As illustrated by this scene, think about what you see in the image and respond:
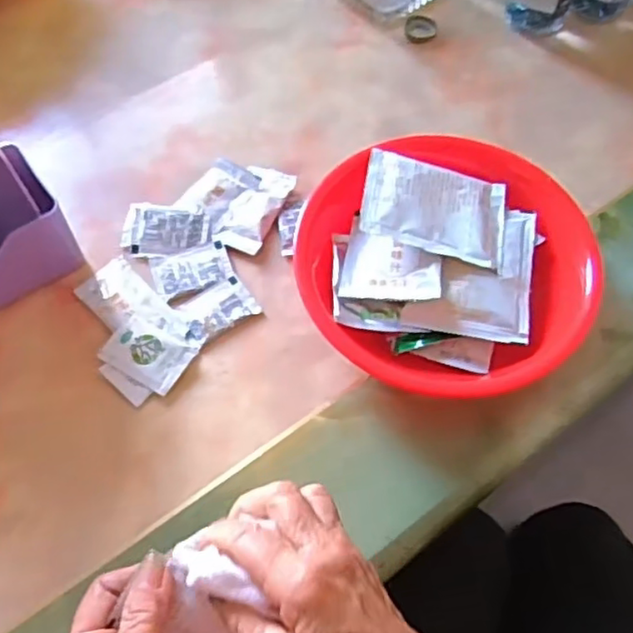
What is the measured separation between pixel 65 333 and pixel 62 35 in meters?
0.283

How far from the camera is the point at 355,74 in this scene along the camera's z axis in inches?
21.69

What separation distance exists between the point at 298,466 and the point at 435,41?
38.2 cm

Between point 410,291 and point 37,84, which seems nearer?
point 410,291

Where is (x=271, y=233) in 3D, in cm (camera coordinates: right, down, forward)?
(-3.1, -5.7, 46.8)

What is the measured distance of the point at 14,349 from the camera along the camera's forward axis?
423 mm

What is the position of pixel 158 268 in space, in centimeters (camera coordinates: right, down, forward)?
(-10.6, -3.2, 45.3)

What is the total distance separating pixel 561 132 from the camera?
20.73 inches

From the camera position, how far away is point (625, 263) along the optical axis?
0.460m

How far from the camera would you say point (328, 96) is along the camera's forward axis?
0.542 metres

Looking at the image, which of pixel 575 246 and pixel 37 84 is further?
pixel 37 84

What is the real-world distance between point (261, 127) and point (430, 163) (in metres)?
0.140

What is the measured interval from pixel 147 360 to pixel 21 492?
103 mm

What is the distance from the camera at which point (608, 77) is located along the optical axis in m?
0.548

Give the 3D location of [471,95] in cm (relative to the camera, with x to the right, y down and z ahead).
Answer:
(12.6, -17.9, 54.1)

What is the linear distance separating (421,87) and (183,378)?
12.14 inches

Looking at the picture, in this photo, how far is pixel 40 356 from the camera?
42.1 cm

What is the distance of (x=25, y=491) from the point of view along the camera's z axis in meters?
0.382

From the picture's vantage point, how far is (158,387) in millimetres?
410

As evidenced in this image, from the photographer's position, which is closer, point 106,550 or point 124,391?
point 106,550

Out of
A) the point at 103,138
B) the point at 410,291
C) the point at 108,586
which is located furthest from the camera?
the point at 103,138

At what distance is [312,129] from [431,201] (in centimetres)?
13.9

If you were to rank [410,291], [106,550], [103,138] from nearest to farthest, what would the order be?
[106,550] < [410,291] < [103,138]
